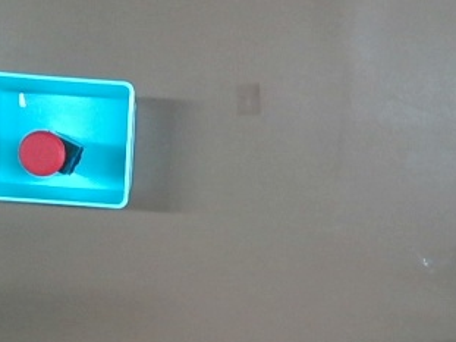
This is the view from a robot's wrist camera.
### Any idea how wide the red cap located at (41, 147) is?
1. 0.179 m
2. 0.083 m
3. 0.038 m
3

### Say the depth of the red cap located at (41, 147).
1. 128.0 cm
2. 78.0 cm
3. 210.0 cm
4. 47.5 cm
4

